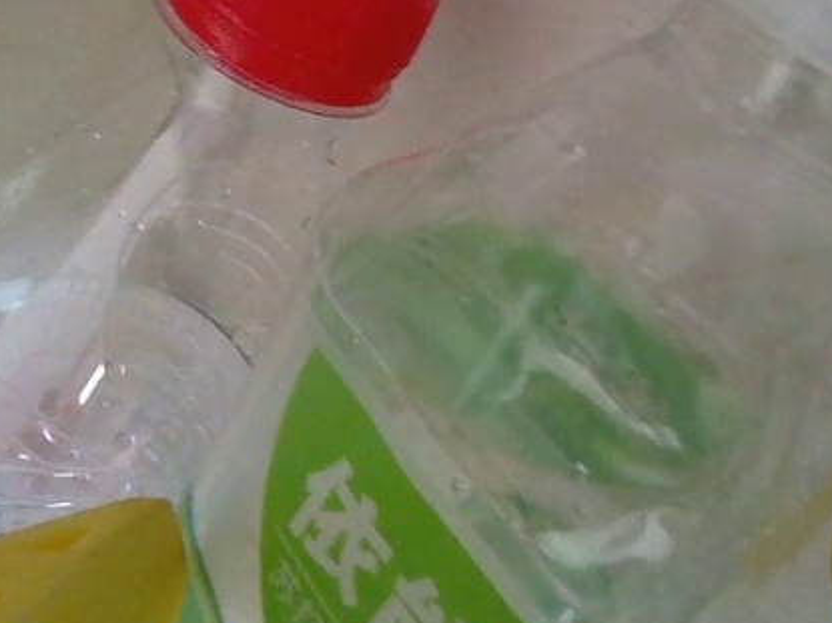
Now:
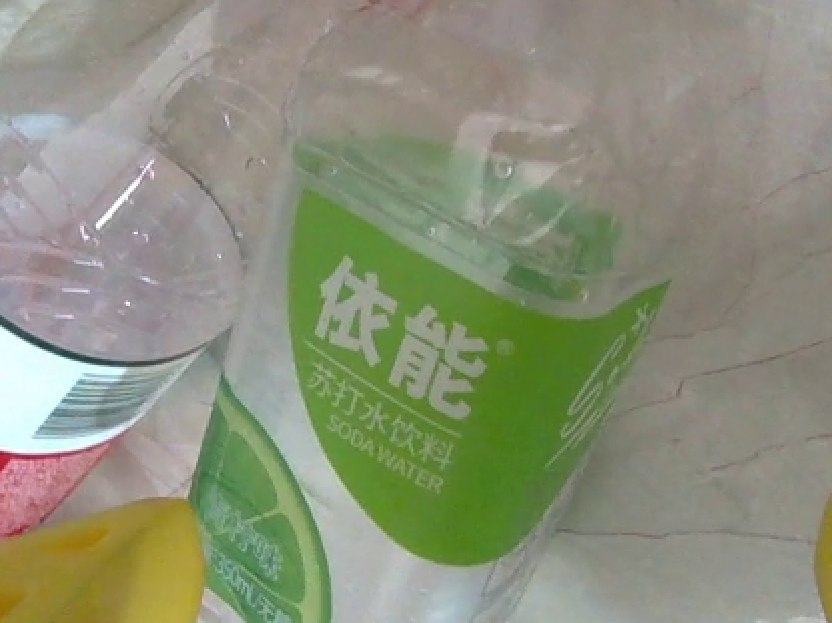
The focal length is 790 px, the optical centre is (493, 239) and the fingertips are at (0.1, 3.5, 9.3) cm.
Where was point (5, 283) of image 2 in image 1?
out of view
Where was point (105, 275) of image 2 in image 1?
[89, 483]
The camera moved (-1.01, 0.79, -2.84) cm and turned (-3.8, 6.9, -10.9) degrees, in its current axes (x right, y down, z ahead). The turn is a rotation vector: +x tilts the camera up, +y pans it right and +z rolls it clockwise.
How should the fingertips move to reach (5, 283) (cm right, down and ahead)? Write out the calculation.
Match in image 1: out of view, so can't triangulate
Estimated depth ≈ 13.3 cm
Right of the camera = (x − centre x) × depth / focal length = (5 − 493) × 13.3 / 790 = -8.2 cm
Down from the camera = (y − centre y) × depth / focal length = (283 − 239) × 13.3 / 790 = 0.7 cm
From the fingertips = (right, down, depth) − fingertips = (-8.2, 0.7, 13.3) − (0.1, 3.5, 9.3) = (-8.3, -2.8, 4.0) cm
Would closing now pinch that exact spot? no
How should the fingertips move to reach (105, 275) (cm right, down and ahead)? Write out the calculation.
Match in image 1: (89, 483)
Lens distortion: small
Corrected for the turn = (89, 483) rotated by (3.8, -6.9, 10.9) degrees = (-69, 349)
Disparity in x = -69 − 105 = -174 px
Pixels from centre = -69 − 493 = -562 px
Depth = (focal length × move right − pixels from centre × move ahead) / disparity = (790 × (-1.01) − (-562) × (-2.84)) / (-174) = (-797.9 − 1596.08) / (-174) = -2393.98 / (-174) = 13.8 cm
Right of the camera = (x − centre x) × depth / focal length = (105 − 493) × 13.8 / 790 = -6.8 cm
Down from the camera = (y − centre y) × depth / focal length = (275 − 239) × 13.8 / 790 = 0.6 cm
From the fingertips = (right, down, depth) − fingertips = (-6.8, 0.6, 13.8) − (0.1, 3.5, 9.3) = (-6.9, -2.9, 4.5) cm
Would closing now pinch that exact spot? no
